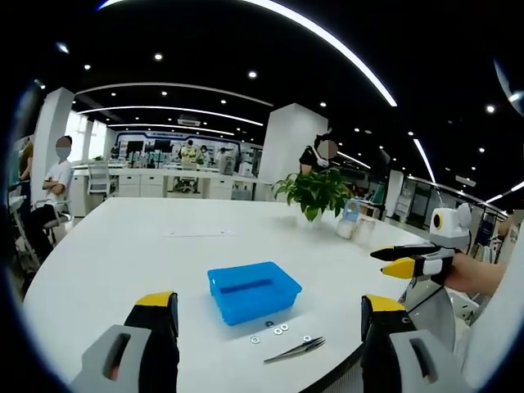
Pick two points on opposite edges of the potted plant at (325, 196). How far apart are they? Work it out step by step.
Real span ≈ 34.8 cm
Opposite edges: (286, 201), (351, 193)
Span in the image = √((351 − 286)² + (201 − 193)²) = 65 px
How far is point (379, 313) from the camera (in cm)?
7.1
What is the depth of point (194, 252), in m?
0.477
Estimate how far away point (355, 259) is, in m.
0.625
